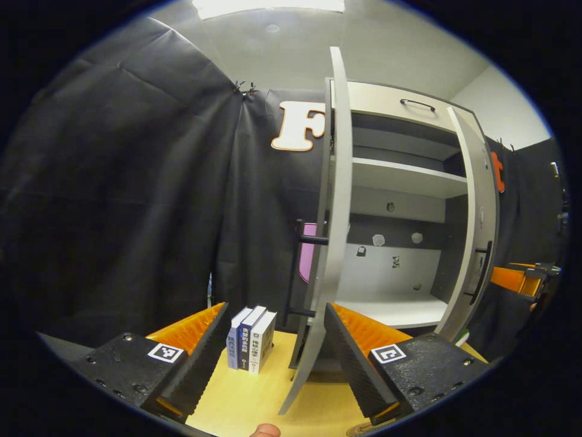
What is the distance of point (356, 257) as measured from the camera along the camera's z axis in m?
0.642

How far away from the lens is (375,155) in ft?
2.151

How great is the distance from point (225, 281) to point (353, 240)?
50.9 cm

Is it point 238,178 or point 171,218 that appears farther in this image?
point 238,178

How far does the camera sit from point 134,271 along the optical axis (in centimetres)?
33.1

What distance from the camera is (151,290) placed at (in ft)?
1.234

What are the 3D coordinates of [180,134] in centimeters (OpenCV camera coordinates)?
(-30.7, -27.2, 43.4)

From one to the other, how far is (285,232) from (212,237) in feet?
0.887

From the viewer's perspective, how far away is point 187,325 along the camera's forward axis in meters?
0.089

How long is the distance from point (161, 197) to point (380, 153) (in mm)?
747

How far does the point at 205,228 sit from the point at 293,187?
360 mm

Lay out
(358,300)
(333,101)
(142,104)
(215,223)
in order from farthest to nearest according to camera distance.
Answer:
(215,223) > (358,300) > (333,101) > (142,104)

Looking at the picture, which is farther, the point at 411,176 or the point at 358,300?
the point at 358,300

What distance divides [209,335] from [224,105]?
2.730ft

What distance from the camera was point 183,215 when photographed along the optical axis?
0.496 meters

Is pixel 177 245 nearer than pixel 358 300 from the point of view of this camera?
Yes

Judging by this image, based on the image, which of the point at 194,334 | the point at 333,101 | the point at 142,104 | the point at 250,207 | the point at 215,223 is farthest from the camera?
the point at 250,207

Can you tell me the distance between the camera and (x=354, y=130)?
0.541m

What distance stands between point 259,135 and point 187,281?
2.285ft

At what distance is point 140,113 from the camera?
27.7 cm

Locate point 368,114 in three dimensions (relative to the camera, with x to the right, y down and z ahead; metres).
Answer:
(0.208, -0.308, 0.410)

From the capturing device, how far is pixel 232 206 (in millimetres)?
697

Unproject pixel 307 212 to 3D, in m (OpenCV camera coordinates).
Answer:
(0.063, -0.024, 0.721)
